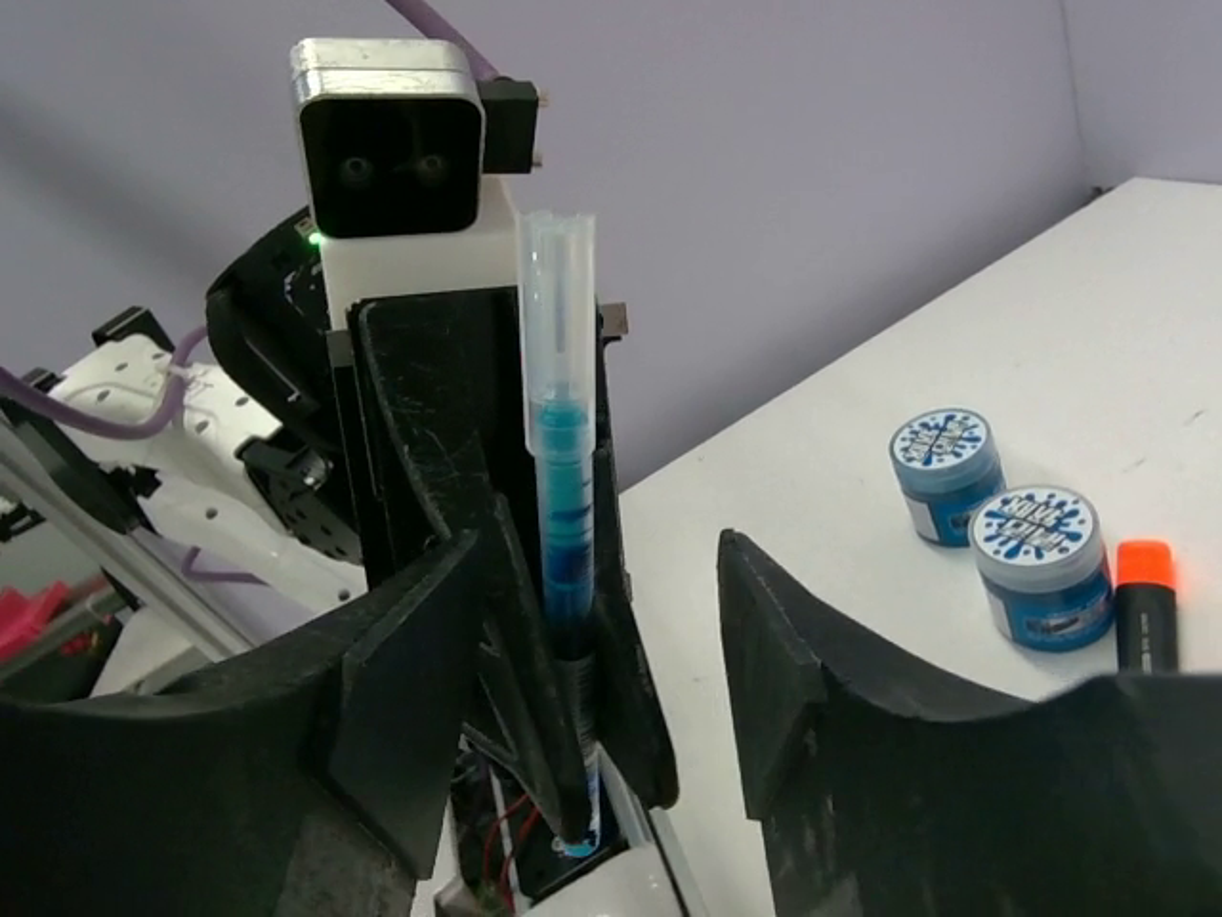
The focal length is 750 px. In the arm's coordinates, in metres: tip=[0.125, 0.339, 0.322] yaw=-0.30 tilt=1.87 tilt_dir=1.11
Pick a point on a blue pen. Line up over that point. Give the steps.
Blue pen: pixel (554, 243)
Where the gripper would land: (612, 570)
Error right in the image ≈ 0.023 m (measured parallel to the ground, though from here the point appears left of the landing spot)
Error up in the image ≈ -0.004 m
Image right, in the arm's axes = (cos(yaw), sin(yaw)) = (cos(-0.30), sin(-0.30)) = (0.955, -0.296)
Image up, in the arm's axes = (-sin(yaw), cos(yaw)) = (0.296, 0.955)
Move = error right · image right + error up · image up = 0.023 · (0.955, -0.296) + (-0.004) · (0.296, 0.955) = (0.021, -0.011) m
Goal = tip + move = (0.125, 0.339) + (0.021, -0.011) = (0.146, 0.328) m
Length of the move = √(0.021² + (-0.011)²) = 0.024 m
Lined up before moving (within 0.02 m)? 0.024 ≥ 0.02, so no
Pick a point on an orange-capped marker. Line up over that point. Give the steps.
Orange-capped marker: pixel (1148, 635)
Where the gripper would land: (612, 570)
Error right in the image ≈ 0.160 m
Error up in the image ≈ 0.164 m (measured parallel to the ground, though from here the point appears below the landing spot)
Image right, in the arm's axes = (cos(yaw), sin(yaw)) = (cos(-0.30), sin(-0.30)) = (0.955, -0.296)
Image up, in the arm's axes = (-sin(yaw), cos(yaw)) = (0.296, 0.955)
Move = error right · image right + error up · image up = 0.160 · (0.955, -0.296) + 0.164 · (0.296, 0.955) = (0.201, 0.109) m
Goal = tip + move = (0.125, 0.339) + (0.201, 0.109) = (0.326, 0.448) m
Length of the move = √(0.201² + 0.109²) = 0.229 m
Lined up before moving (within 0.02 m)? 0.229 ≥ 0.02, so no
